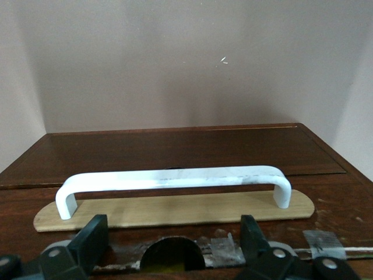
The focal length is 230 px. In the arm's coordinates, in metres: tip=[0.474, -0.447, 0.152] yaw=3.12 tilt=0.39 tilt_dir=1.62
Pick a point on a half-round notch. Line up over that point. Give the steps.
Half-round notch: at (169, 259)
Going straight down, the gripper lands at: (174, 227)
Gap right in the picture ≈ -0.002 m
Gap up in the picture ≈ 0.002 m
Picture right, in the arm's axes = (cos(yaw), sin(yaw)) = (cos(3.12), sin(3.12)) = (-1.000, 0.022)
Picture up, in the arm's axes = (-sin(yaw), cos(yaw)) = (-0.022, -1.000)
Move = gap right * picture right + gap up * picture up = -0.002 * (-1.000, 0.022) + 0.002 * (-0.022, -1.000) = (0.002, -0.002) m
Target = tip + move = (0.474, -0.447) + (0.002, -0.002) = (0.476, -0.449) m
Length of the move = sqrt(0.002^2 + (-0.002)^2) = 0.003 m
Lined up before moving (within 0.02 m)? 0.003 < 0.02, so yes
